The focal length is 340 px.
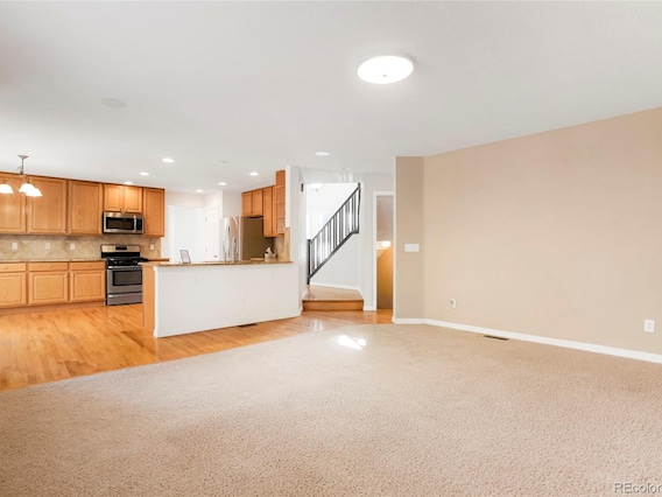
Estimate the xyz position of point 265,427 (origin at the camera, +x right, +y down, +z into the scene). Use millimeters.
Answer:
(-419, 1128, 2153)

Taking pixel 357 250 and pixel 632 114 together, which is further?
pixel 357 250

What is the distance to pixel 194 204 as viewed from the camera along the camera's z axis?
8407 millimetres

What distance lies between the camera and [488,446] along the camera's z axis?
6.63ft

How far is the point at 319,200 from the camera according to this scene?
10916 millimetres

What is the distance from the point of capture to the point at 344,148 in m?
4.80

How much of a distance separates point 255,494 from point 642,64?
3.84 meters

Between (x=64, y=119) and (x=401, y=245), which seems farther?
(x=401, y=245)

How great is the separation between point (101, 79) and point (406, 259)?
4.25 metres

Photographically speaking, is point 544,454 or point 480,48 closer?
point 544,454

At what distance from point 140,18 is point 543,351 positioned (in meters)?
4.68

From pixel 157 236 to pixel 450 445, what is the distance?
7.42 meters

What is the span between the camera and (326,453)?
1906mm

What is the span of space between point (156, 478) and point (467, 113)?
153 inches

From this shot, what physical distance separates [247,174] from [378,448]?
5338 millimetres

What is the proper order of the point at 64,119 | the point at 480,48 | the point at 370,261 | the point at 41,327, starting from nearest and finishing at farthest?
the point at 480,48 < the point at 64,119 < the point at 41,327 < the point at 370,261

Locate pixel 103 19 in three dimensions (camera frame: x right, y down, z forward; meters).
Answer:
(-1.35, -1.35, 1.97)

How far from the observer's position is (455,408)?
8.13 feet

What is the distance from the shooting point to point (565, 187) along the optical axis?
411cm

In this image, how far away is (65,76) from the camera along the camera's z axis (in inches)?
103

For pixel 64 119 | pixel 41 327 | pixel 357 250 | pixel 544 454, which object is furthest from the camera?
pixel 357 250

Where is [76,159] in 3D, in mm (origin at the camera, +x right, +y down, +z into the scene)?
(-3877, -1355, 5062)

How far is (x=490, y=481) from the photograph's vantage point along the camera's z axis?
5.63ft
